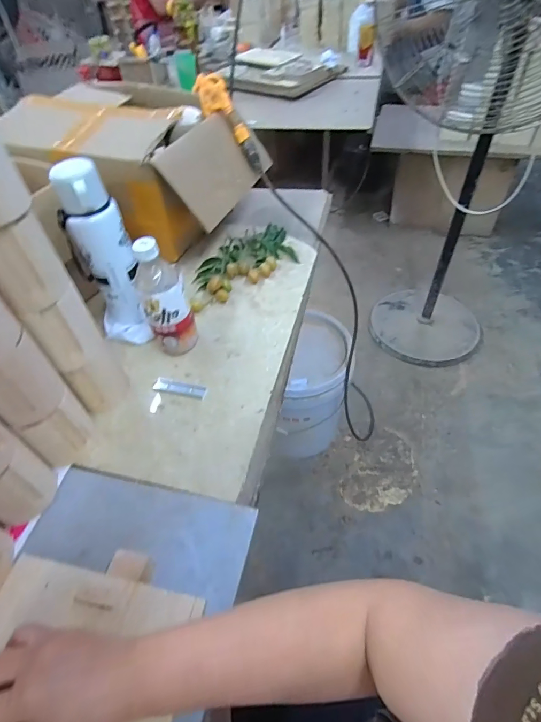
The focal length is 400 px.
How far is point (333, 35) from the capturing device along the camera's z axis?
197.0cm

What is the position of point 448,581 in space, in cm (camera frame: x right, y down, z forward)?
(45.8, 56.5, 101.5)

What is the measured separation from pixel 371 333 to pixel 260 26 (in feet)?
6.471

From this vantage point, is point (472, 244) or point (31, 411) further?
point (472, 244)

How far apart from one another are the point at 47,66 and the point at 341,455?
4.907ft

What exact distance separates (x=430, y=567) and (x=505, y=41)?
1255 mm

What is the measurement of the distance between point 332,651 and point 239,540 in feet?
0.663

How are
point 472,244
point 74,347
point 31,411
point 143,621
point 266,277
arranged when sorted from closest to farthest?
point 143,621, point 31,411, point 74,347, point 266,277, point 472,244

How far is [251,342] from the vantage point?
0.643 meters

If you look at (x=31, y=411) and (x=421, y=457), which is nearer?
(x=31, y=411)

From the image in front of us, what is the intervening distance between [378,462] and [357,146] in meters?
1.854

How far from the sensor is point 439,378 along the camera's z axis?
4.721ft

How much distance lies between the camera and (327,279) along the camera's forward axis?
1.745 meters

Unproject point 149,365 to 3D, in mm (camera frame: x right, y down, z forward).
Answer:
(-194, 6, 634)

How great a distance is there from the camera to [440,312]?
62.02 inches

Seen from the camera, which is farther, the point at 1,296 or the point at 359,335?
the point at 359,335

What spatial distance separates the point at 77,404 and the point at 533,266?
79.09 inches

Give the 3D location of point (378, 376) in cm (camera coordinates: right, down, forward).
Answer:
(39.2, 5.5, 143.9)

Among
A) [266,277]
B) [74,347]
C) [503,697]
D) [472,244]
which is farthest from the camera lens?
[472,244]

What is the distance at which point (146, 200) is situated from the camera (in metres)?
0.694

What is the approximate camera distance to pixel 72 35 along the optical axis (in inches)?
54.43

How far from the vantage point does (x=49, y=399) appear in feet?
1.482

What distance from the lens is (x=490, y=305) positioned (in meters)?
1.596
